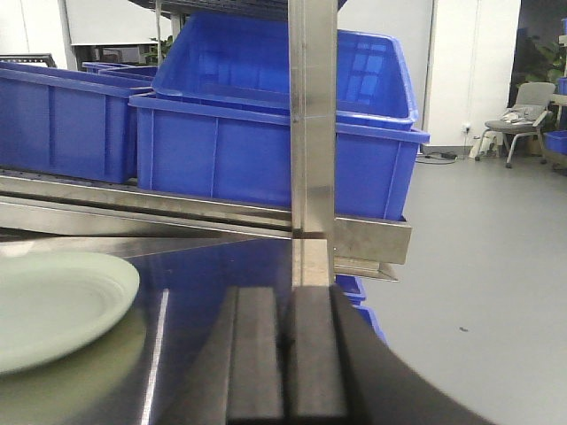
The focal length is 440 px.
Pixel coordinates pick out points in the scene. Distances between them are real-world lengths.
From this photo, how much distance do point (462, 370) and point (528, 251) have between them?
4.200 ft

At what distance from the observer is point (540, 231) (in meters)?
2.812

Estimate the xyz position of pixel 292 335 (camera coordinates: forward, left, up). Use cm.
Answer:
(9.5, -0.2, -3.0)

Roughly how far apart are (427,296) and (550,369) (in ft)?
1.970

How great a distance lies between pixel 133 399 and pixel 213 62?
0.749 meters

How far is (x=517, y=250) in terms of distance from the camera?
2567 millimetres

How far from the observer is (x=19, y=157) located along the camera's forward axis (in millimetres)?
781

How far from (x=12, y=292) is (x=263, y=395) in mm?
489

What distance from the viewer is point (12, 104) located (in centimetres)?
75.4

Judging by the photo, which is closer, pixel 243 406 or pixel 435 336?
pixel 243 406

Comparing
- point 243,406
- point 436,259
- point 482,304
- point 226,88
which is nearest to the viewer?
point 243,406

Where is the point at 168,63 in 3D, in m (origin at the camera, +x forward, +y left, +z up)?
(0.752, 0.195, 0.231)

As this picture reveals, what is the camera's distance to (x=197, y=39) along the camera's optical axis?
2.901 ft

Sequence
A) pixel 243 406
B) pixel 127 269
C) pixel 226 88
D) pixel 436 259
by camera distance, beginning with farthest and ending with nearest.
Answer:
pixel 436 259
pixel 226 88
pixel 127 269
pixel 243 406

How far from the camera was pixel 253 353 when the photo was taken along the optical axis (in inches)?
3.47

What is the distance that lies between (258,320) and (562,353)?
1.937 m

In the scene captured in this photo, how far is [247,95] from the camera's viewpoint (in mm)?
939

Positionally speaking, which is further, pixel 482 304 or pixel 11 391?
pixel 482 304

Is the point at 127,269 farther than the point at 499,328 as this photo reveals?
No

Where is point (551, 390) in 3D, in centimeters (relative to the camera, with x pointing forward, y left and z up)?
(146.6, -89.4, -64.1)

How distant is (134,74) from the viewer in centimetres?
114.9

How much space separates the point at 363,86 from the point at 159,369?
769 mm

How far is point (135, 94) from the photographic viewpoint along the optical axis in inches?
29.30
